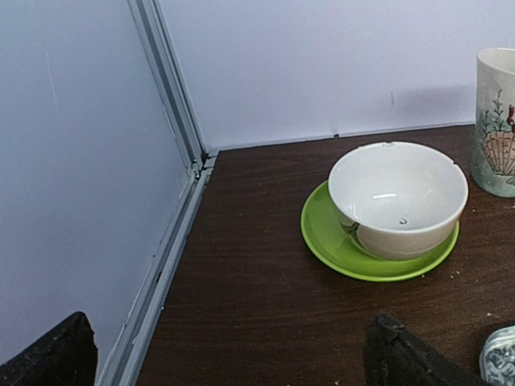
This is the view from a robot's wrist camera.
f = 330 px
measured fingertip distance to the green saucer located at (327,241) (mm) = 206
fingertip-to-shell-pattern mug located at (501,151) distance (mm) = 312
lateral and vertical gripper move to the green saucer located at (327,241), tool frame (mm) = right 88, then down 89
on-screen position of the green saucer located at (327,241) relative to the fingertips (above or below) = above
